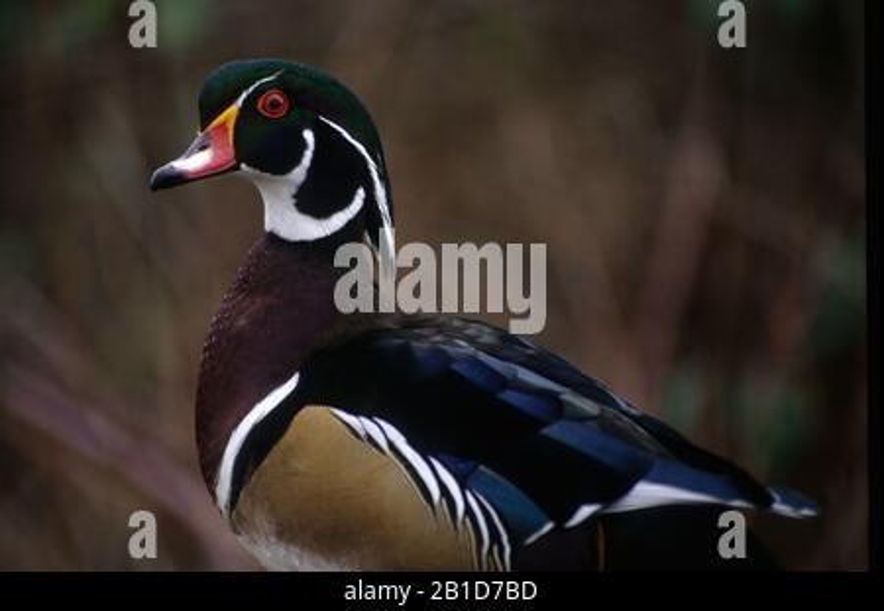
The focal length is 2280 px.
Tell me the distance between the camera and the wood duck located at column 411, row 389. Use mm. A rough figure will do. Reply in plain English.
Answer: Somewhere near 916 millimeters.
